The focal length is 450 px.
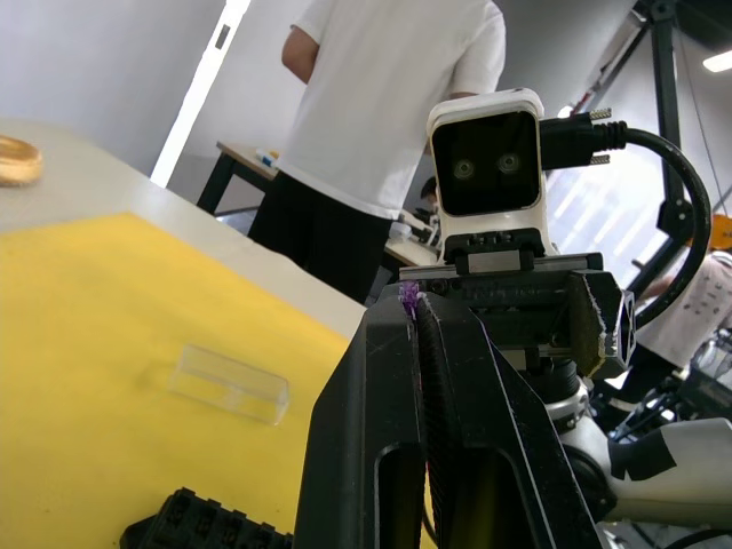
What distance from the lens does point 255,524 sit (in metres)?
0.232

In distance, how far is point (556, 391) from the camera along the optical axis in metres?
0.247

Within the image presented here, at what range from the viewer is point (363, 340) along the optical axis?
74 millimetres

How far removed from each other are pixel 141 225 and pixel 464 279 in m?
0.502

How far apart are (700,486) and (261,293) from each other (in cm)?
46.0

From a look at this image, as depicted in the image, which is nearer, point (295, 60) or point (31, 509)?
point (31, 509)

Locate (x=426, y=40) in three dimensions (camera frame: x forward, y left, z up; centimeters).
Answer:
(93.2, -12.9, 47.5)

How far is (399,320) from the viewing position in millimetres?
79

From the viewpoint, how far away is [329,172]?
99.8 centimetres

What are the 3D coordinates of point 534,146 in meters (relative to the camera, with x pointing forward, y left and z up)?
(0.179, -0.068, 0.049)

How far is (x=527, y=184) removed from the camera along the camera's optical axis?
0.185m

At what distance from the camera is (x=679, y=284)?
0.193 meters

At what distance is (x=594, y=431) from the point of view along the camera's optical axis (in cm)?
28.3

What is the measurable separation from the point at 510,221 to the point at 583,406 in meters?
0.140

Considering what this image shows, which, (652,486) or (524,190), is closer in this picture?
(524,190)

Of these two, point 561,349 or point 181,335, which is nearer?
point 561,349

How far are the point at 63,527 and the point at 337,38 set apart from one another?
3.216 feet
